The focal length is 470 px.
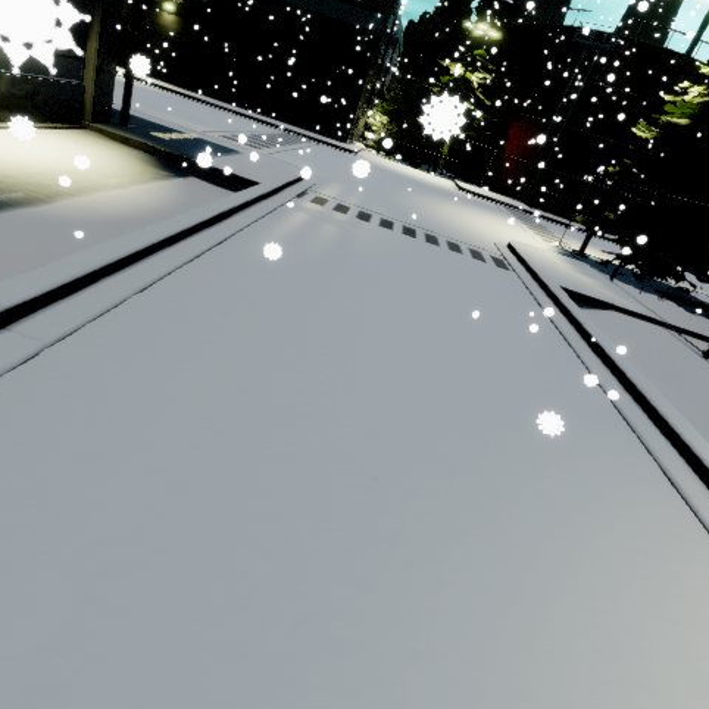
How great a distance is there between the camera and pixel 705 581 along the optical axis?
173 inches

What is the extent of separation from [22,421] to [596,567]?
14.9ft

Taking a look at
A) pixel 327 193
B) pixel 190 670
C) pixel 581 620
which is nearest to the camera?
pixel 190 670

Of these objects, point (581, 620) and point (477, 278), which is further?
point (477, 278)

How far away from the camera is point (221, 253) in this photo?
7356 mm

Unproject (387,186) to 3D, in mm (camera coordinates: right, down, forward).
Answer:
(1530, -7955, 21550)

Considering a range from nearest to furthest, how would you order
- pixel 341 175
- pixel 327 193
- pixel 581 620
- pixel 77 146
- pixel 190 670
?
pixel 190 670, pixel 581 620, pixel 77 146, pixel 327 193, pixel 341 175

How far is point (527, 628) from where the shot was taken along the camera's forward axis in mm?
3323

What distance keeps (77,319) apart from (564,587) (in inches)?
188

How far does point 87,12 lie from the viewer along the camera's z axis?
10.4m

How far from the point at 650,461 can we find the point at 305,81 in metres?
34.2

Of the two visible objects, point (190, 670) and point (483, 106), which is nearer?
point (190, 670)

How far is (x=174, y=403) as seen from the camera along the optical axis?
3.99 meters

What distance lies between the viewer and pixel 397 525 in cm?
371

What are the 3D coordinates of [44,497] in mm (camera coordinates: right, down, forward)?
(-1905, 870, 2889)

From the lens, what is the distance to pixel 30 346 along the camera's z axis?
3.88 m

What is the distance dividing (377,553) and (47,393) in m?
2.78

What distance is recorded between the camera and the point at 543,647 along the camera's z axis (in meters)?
3.25

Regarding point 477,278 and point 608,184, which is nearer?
point 477,278

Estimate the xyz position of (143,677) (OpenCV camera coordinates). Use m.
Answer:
(-1.00, 1.51, 2.33)

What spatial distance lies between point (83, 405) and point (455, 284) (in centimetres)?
807

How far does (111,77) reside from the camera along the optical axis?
11.8m

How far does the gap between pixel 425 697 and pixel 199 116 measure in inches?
1018
